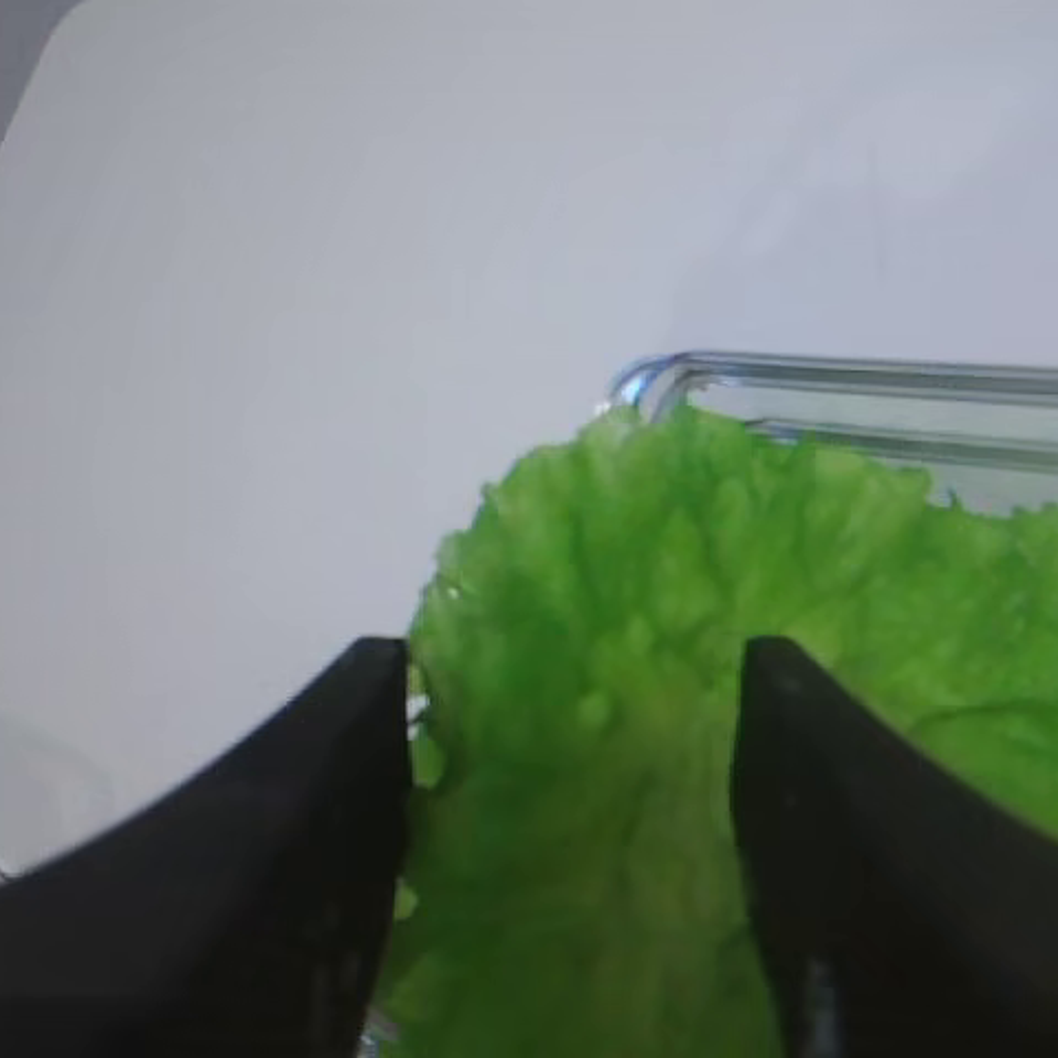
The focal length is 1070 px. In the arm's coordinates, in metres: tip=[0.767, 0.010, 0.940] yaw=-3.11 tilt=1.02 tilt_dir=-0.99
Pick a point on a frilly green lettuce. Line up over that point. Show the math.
Frilly green lettuce: pixel (856, 585)
Spot straight below the gripper: (721, 758)
Error right in the picture ≈ 0.014 m
Error up in the picture ≈ 0.026 m
Picture right, in the arm's axes = (cos(yaw), sin(yaw)) = (cos(-3.11), sin(-3.11)) = (-1.000, -0.032)
Picture up, in the arm's axes = (-sin(yaw), cos(yaw)) = (0.032, -1.000)
Move = error right × picture right + error up × picture up = 0.014 × (-1.000, -0.032) + 0.026 × (0.032, -1.000) = (-0.013, -0.026) m
New position = tip + move = (0.767, 0.010) + (-0.013, -0.026) = (0.754, -0.016) m
Length of the move = √((-0.013)² + (-0.026)²) = 0.029 m
Already lined up (within 0.02 m)? 0.029 ≥ 0.02, so no
